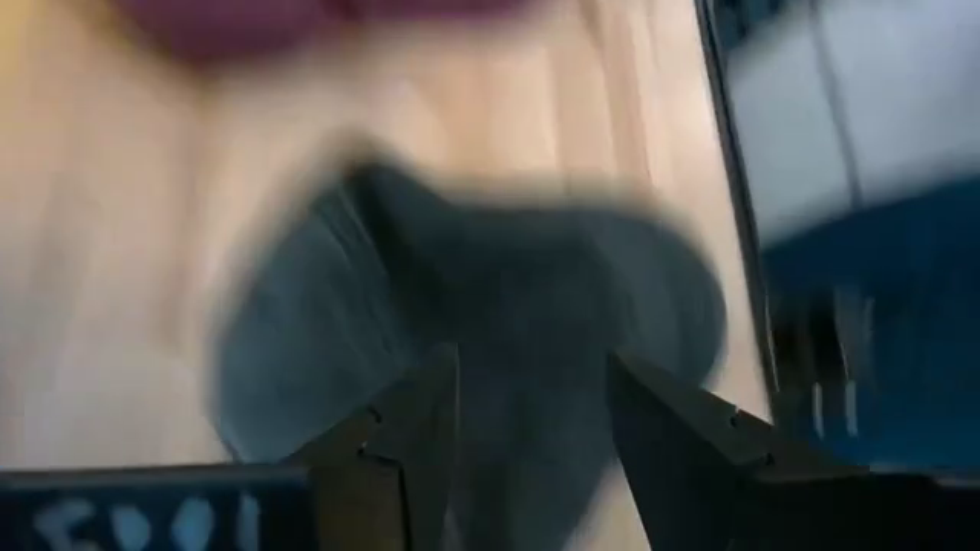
### How long is a straight line from the fingertips to the grey cap at pixel column 506, row 308 in m? Number only.
0.145

